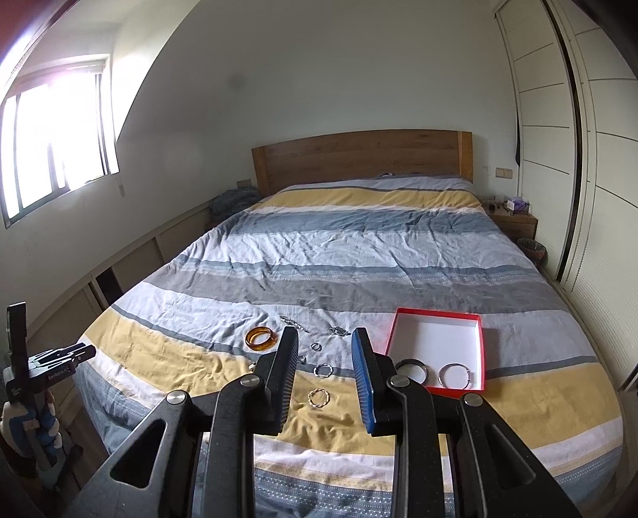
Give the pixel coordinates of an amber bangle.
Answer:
[261,338]

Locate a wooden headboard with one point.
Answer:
[358, 159]

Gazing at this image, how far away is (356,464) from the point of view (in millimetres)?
296

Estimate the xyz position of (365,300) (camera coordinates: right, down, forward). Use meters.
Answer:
(0.113, 0.081, 0.678)

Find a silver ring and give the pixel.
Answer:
(322, 371)

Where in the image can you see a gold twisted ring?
(319, 397)

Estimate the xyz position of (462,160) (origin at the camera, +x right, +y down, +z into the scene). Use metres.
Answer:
(1.078, -0.871, 1.563)

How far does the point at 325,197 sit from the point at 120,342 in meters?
1.428

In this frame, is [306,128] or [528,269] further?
[306,128]

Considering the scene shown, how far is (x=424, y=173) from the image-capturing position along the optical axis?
5.526 ft

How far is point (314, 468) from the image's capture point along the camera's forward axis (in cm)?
29.4

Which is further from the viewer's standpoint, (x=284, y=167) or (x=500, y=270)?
(x=284, y=167)

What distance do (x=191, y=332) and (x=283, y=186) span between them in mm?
1726

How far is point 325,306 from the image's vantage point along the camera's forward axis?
67.2cm

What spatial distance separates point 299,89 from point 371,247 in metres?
1.623

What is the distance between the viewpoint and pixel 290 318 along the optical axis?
648 mm

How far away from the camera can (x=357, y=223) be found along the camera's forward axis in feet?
3.995

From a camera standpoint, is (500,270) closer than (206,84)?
Yes

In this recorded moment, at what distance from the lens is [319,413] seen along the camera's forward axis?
396 millimetres

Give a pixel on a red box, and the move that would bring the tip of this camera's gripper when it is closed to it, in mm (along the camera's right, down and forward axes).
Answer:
[478, 350], offset (336, 136, 314)

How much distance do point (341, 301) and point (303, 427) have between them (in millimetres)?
380

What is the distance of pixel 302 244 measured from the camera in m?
1.087
